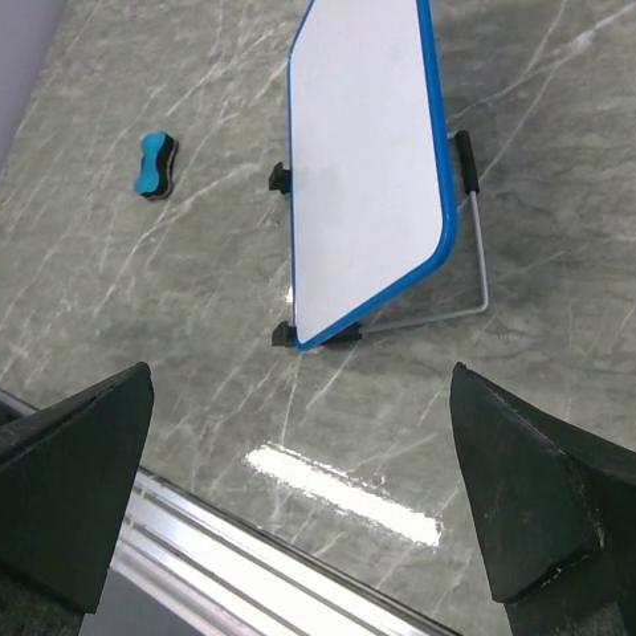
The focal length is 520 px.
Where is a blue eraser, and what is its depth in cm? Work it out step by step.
Pixel: (154, 184)
Edge pixels: (151, 199), (161, 131)
Apparent span = √((161 - 151)² + (199 - 131)²) = 69 px
Physical span ≈ 7.5 cm
Depth = focal length · physical span / apparent span = 520 · 7.5 / 69 = 56.5 cm
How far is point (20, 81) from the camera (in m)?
0.771
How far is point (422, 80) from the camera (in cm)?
26.5
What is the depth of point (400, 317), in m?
0.405
